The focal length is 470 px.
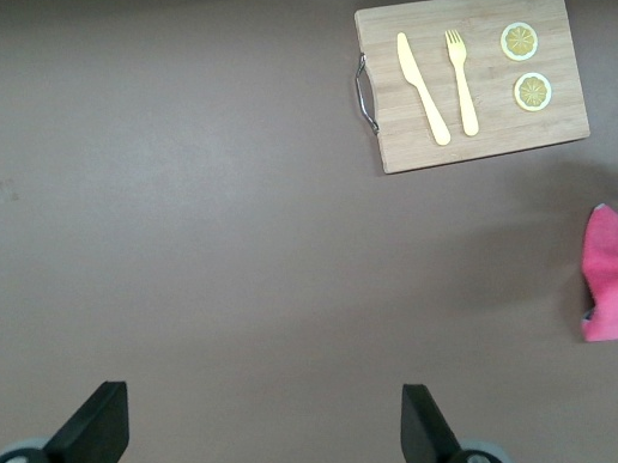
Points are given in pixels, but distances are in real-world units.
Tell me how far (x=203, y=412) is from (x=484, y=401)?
0.418m

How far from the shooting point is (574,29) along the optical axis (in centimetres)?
72.9

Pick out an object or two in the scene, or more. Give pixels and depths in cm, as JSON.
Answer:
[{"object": "cloth", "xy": [615, 290], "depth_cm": 69.5}]

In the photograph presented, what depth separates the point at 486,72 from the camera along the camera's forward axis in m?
0.696

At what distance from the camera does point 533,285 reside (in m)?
0.725

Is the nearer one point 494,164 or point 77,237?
point 77,237

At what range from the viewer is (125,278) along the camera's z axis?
626 millimetres

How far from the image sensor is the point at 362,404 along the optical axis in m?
0.683

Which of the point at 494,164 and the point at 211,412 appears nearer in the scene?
the point at 211,412

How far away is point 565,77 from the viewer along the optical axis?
0.721 metres

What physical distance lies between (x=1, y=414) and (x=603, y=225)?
0.913 m

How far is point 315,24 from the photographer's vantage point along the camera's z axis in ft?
2.171

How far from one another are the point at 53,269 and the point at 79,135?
0.184 m

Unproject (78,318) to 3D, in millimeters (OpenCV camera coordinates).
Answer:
(-311, 118, 617)

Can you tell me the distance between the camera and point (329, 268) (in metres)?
0.672

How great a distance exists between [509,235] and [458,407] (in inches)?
10.70

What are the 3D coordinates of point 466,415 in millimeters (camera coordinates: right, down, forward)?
(236, 277, 710)

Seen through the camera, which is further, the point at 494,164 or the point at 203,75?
the point at 494,164
